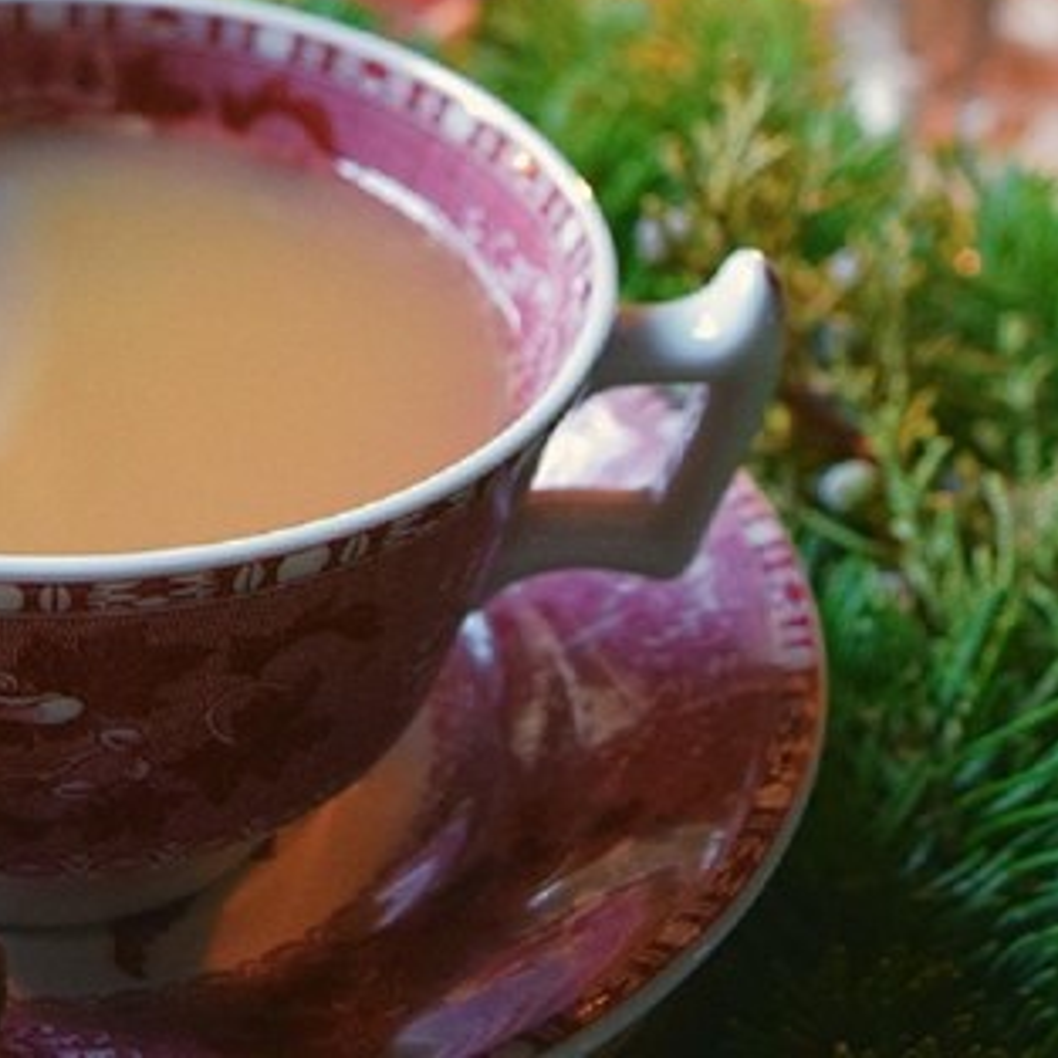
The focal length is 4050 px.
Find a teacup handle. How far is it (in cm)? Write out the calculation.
Position in the image: (708, 451)
Endpoints: (488, 593), (768, 265)
Size in pixels = √((768 - 488)² + (593 - 265)²) = 431 px
Physical size ≈ 3.9 cm
Depth = focal length · physical size / size in pixels = 4050 · 3.9 / 431 = 36.6 cm
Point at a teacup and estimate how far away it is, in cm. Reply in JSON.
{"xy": [113, 633], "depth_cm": 32.2}
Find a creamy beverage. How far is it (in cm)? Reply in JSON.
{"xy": [65, 349], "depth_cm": 37.2}
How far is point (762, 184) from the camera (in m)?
0.46
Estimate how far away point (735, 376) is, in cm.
35.7
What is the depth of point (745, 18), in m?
0.50
